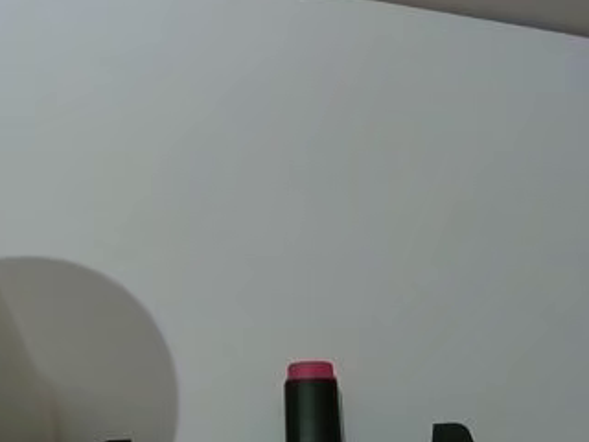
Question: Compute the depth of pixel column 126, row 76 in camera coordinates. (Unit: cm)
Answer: 25.5 centimetres.

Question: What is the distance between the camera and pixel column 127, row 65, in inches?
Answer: 10.1 inches.

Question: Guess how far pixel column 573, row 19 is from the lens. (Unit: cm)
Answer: 26.0 centimetres.

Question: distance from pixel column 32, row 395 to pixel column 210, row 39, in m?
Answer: 0.149 metres.

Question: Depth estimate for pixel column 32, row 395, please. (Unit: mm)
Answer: 163 millimetres.

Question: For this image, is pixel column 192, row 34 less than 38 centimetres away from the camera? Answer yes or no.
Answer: Yes.

